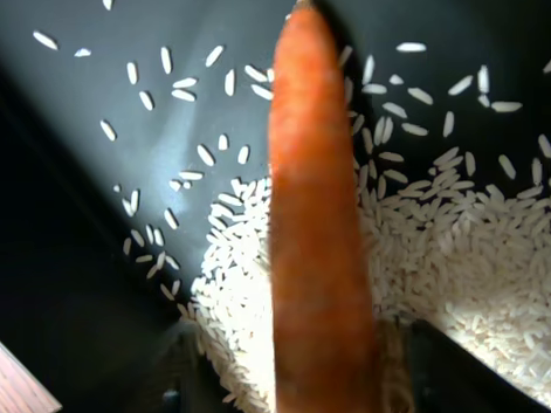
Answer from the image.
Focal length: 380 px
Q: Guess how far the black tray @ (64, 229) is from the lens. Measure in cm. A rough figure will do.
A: 12 cm.
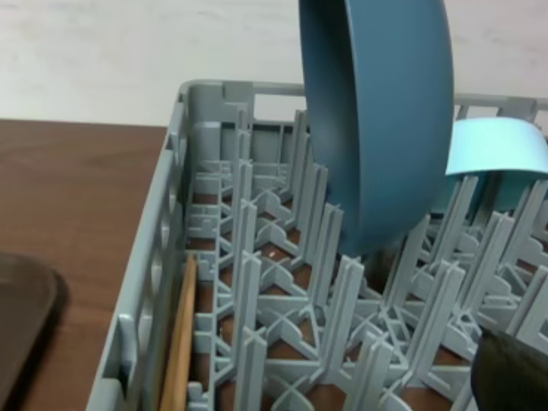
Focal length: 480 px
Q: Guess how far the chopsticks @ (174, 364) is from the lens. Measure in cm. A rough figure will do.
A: 26 cm.
